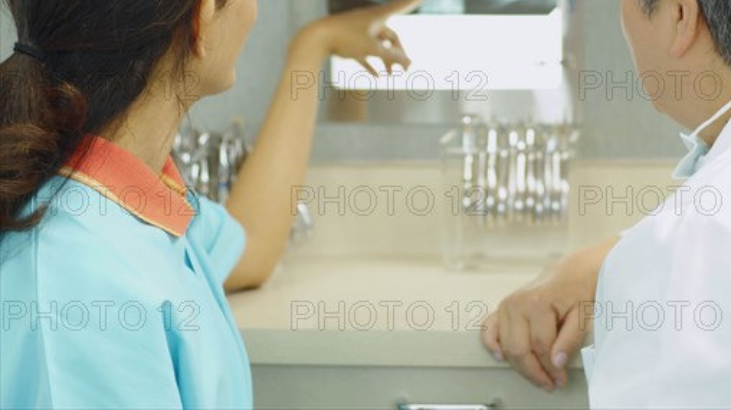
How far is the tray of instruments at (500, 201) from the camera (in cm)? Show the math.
Edges: (467, 116), (467, 269)
Real span ≈ 18.7 cm
Span in pixels = 269 − 116 = 153 px
Focal length ≈ 2220 px
Depth = focal length × real span / span in pixels = 2220 × 18.7 / 153 = 271.3 cm
